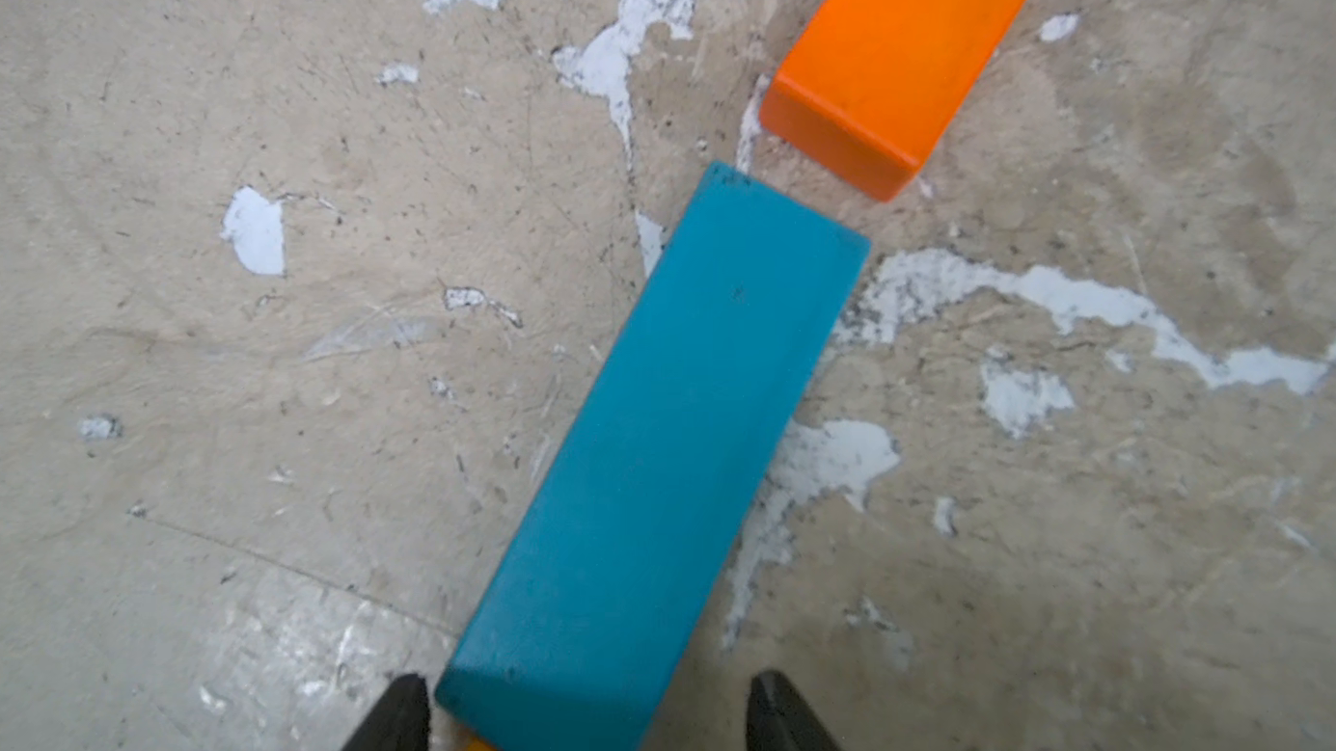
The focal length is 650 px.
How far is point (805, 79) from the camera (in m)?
0.111
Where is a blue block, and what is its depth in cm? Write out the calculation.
Pixel: (573, 641)
Endpoints: (564, 441), (738, 528)
Span in pixels = √((738 - 564)² + (528 - 441)²) = 195 px
True span ≈ 2.9 cm
Depth = focal length · true span / span in pixels = 650 · 2.9 / 195 = 9.7 cm
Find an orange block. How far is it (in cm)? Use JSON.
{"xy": [888, 59], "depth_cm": 11.1}
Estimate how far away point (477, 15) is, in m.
0.132
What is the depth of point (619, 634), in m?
0.094
